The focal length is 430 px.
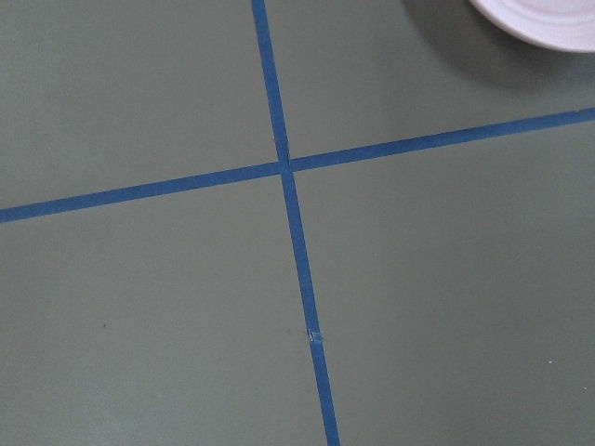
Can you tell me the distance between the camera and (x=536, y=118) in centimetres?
35.7

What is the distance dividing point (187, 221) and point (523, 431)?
0.334 m

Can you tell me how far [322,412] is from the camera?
0.361m

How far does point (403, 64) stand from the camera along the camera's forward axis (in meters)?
0.354

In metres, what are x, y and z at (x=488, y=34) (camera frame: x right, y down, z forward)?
(0.156, -0.156, 0.353)

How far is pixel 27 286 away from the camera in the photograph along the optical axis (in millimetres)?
352

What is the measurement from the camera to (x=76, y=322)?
0.354 meters

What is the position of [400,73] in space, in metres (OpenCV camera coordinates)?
(0.084, -0.124, 0.354)

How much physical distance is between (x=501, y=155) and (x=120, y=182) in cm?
31.4

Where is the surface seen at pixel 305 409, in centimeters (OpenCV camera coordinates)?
(0.6, 15.3, 36.0)

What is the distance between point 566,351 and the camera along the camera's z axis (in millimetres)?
364

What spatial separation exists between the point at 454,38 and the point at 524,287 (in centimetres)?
21.4

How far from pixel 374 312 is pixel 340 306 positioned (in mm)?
28

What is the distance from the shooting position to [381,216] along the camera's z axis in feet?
1.173

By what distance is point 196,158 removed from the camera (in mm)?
352

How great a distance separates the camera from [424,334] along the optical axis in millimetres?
361

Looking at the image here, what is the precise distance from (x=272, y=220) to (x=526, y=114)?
0.227 m

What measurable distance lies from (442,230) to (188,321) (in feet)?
0.733
